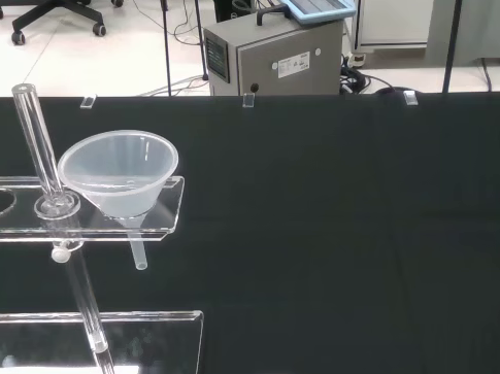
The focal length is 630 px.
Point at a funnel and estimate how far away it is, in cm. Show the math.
Location: (119, 174)
Edge pixels: (79, 143), (159, 191)
Apparent span = √((159 − 79)² + (191 − 143)²) = 93 px
True span ≈ 7.7 cm
Depth = focal length × true span / apparent span = 630 × 7.7 / 93 = 52.2 cm
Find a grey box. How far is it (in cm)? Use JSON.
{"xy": [267, 55], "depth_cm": 177.4}
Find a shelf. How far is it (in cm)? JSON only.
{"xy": [14, 222], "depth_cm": 49.9}
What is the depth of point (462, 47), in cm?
231.7
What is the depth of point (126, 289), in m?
0.705
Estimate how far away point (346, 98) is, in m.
1.054
